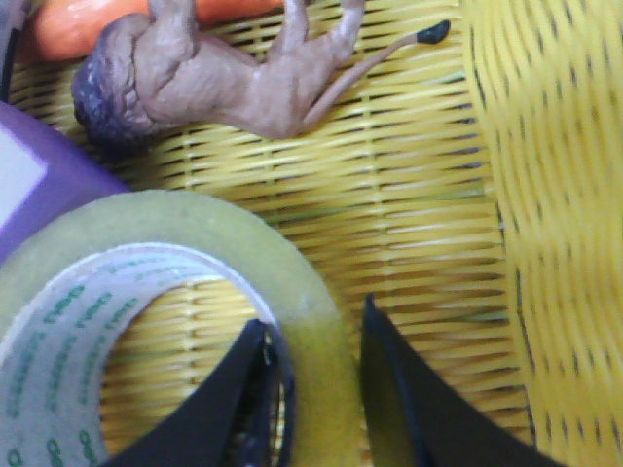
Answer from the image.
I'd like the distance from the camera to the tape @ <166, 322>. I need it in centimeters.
17.6 cm.
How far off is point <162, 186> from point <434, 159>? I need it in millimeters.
Somewhere around 103 mm.
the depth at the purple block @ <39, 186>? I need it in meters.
About 0.128 m.
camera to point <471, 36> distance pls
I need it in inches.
Somewhere near 6.5 in.
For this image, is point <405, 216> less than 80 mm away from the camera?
nope
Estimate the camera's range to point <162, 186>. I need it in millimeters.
It's roughly 187 mm from the lens.
